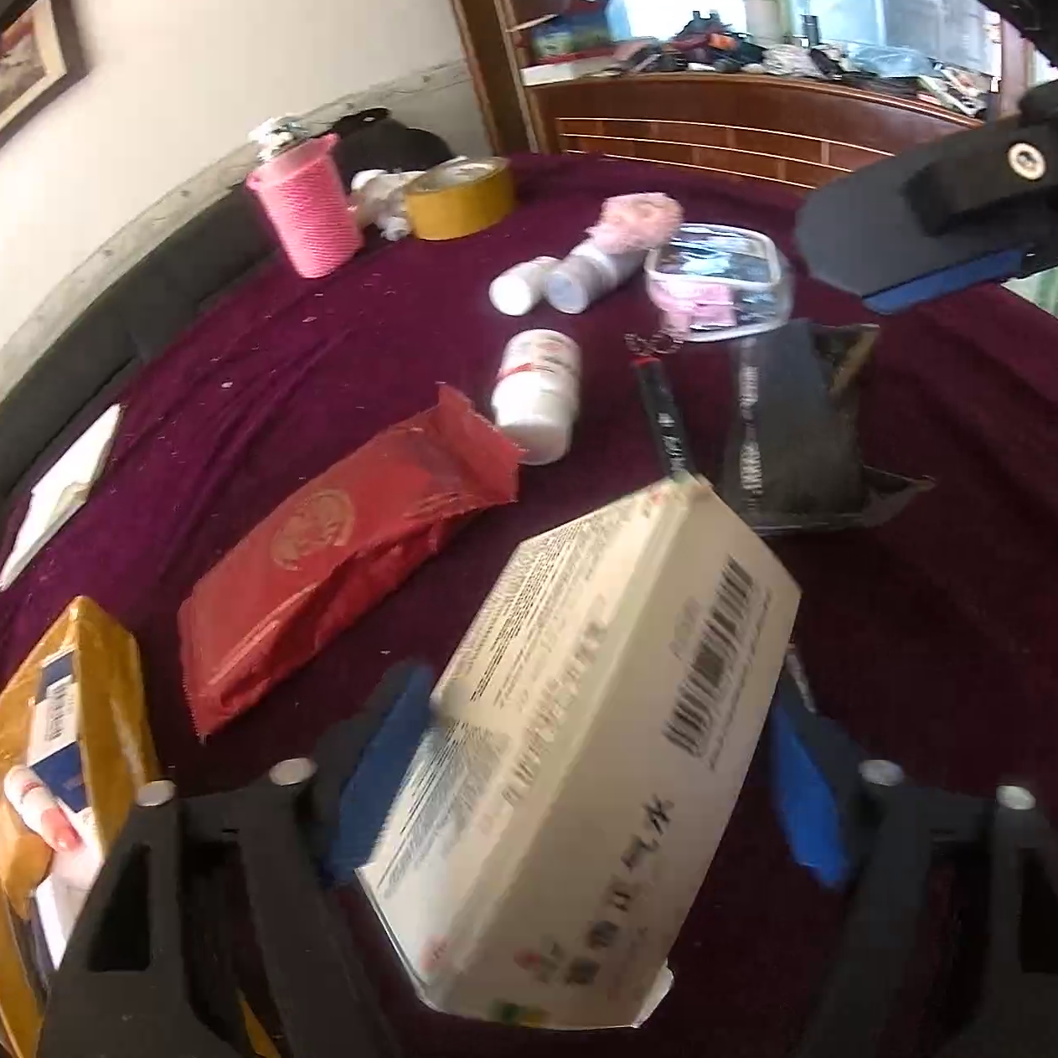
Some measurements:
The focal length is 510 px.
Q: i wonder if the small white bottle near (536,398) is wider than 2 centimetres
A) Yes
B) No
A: A
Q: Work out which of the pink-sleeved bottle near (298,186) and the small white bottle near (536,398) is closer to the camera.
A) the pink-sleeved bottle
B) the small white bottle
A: B
